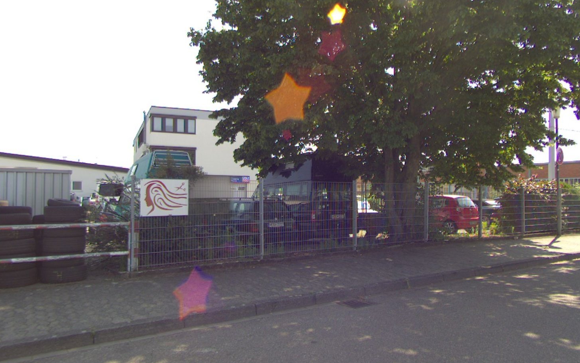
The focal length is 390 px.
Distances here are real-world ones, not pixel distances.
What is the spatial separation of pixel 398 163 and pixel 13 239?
11574mm

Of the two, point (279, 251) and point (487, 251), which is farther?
point (487, 251)

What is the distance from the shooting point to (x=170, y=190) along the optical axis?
21.8ft

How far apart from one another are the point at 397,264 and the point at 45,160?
40.7m

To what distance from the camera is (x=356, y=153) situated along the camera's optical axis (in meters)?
12.1

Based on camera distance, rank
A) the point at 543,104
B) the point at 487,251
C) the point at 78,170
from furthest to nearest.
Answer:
1. the point at 78,170
2. the point at 543,104
3. the point at 487,251

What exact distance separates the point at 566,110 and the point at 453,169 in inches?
130

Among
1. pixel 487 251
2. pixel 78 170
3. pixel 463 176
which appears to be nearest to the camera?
pixel 487 251

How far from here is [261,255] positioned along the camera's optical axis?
7.87 meters

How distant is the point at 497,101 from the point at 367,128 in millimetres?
5589

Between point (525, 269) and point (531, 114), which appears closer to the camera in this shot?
point (525, 269)

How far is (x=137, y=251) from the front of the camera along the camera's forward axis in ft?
23.5

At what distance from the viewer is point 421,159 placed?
12.0m

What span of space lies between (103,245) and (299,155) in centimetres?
499

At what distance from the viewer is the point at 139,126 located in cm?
5499

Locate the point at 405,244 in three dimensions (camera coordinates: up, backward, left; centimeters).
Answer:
(-152, -1008, -285)

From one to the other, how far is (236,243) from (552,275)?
234 inches

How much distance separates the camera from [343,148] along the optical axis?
1428 centimetres

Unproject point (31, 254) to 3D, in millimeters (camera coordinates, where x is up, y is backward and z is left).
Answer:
(-1104, -5914, 4107)

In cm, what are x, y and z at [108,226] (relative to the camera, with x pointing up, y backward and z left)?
(-75, -651, 311)

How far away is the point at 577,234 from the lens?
13.8 m

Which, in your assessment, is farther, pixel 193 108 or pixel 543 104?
pixel 193 108

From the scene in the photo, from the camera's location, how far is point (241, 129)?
13804 millimetres
